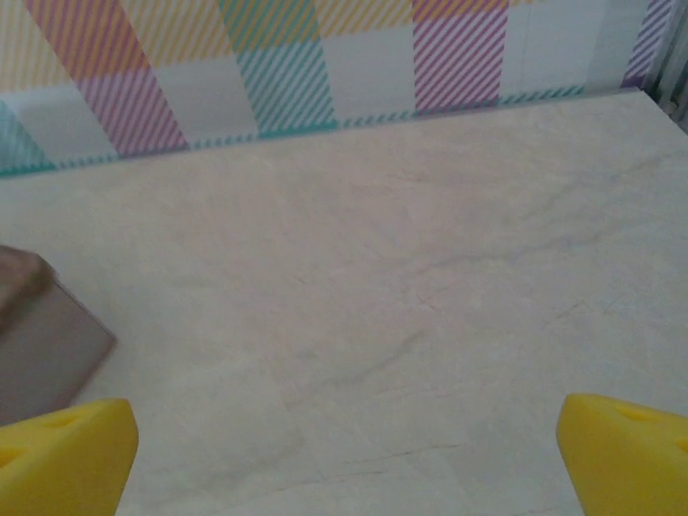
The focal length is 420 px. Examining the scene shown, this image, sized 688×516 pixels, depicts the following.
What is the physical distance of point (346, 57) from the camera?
1.364 feet

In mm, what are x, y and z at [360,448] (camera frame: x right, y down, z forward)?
(12, 101, 225)

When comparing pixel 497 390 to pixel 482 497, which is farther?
pixel 497 390

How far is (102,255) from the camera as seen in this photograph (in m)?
0.363

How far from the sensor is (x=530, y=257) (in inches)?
11.45

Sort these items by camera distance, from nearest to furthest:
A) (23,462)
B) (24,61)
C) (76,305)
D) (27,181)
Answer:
(23,462) < (76,305) < (24,61) < (27,181)

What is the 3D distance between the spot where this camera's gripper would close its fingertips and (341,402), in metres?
0.159

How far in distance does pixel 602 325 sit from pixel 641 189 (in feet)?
0.441

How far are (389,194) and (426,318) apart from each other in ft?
0.419

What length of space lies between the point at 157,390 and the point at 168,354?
26 millimetres

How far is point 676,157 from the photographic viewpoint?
33.3cm

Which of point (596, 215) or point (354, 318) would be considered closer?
point (354, 318)

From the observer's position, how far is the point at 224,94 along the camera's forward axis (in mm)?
442

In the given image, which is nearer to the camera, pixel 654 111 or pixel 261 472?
pixel 261 472

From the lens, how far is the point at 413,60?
419 millimetres

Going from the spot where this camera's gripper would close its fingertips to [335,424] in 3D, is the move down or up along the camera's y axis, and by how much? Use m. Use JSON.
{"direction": "down", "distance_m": 0.057}

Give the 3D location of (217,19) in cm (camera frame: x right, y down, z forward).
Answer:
(-11.3, -22.3, 39.0)

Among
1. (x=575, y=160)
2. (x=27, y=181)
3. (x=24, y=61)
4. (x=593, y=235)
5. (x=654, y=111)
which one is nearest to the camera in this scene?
(x=593, y=235)

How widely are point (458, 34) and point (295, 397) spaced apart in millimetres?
361

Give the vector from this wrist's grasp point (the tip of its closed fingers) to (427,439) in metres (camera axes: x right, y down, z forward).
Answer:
(0.045, 0.060, 0.130)

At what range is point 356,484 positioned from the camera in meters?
0.214

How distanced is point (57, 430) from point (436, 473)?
18.6 cm

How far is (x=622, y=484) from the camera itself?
0.073 metres

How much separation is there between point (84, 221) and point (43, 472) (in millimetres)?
392

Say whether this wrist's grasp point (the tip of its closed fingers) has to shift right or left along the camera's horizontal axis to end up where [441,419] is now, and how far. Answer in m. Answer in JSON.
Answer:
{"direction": "right", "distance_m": 0.054}

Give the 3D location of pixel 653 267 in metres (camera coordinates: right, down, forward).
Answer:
(0.203, 0.005, 0.270)

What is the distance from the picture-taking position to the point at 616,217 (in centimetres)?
30.2
